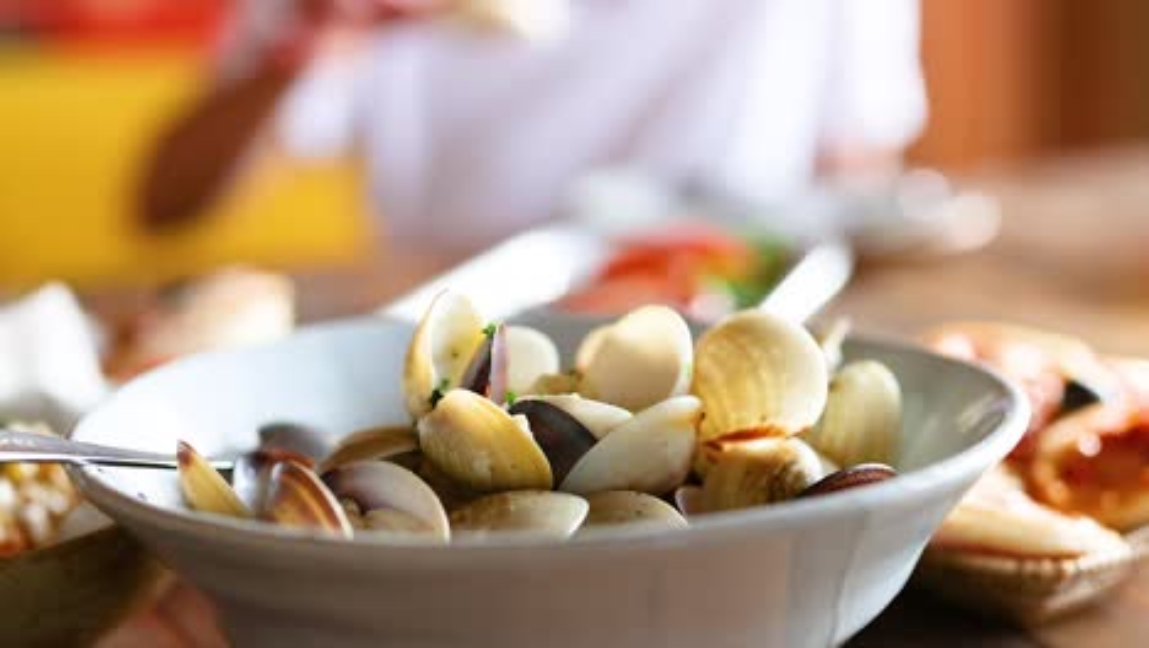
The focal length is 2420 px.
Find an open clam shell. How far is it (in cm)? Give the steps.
Pixel: (642, 452)
Edge pixels: (568, 492), (698, 413)
Span in pixels = √((698 - 568)² + (492 - 413)²) = 152 px
Real span ≈ 3.9 cm
Depth = focal length · real span / span in pixels = 2420 · 3.9 / 152 = 62.1 cm
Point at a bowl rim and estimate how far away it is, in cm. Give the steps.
Pixel: (541, 546)
Edge pixels: (92, 501), (1020, 435)
Span in pixels = √((1020 - 92)² + (501 - 435)²) = 930 px
Real span ≈ 21.6 cm
Depth = focal length · real span / span in pixels = 2420 · 21.6 / 930 = 56.2 cm
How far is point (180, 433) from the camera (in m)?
0.690
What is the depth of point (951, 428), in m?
0.670
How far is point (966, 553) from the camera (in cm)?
67.6
